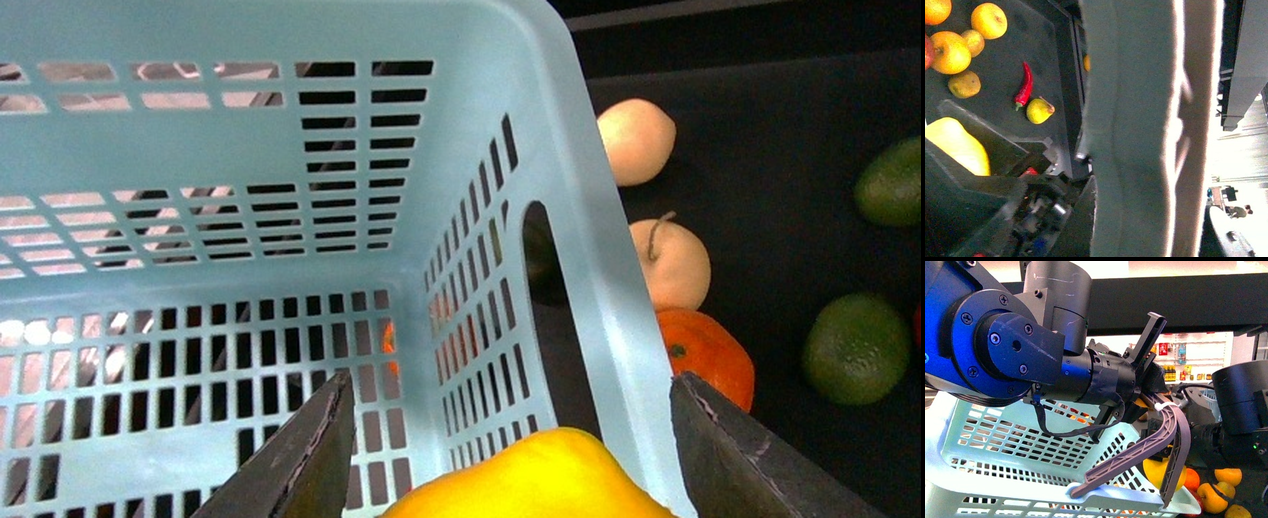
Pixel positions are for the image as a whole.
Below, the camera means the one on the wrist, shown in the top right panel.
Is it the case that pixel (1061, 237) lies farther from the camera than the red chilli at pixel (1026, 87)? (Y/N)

N

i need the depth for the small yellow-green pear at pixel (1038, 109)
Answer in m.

I'd say 0.741 m.

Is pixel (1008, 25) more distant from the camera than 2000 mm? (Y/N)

N

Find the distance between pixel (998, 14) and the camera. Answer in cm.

Pixel (998, 14) sits about 60.9 cm away.

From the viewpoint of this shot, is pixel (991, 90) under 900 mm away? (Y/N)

Y

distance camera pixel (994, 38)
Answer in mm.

Pixel (994, 38) sits about 621 mm away.

